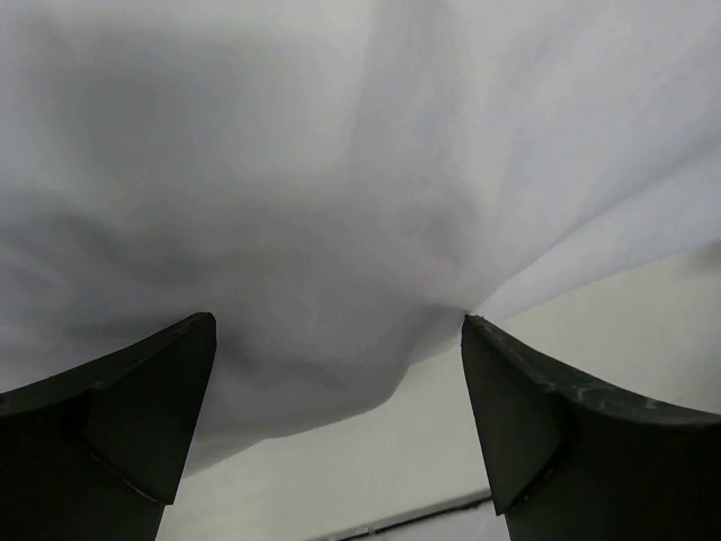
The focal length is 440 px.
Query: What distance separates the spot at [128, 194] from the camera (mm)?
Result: 128 millimeters
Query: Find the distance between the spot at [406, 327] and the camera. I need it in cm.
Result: 18.5 centimeters
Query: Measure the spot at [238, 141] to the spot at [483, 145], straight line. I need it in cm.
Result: 8.5 centimeters
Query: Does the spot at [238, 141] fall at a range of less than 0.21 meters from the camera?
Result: yep
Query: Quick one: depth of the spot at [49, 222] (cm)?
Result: 12.4 centimeters
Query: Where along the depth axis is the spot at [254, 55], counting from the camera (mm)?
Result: 120 millimeters
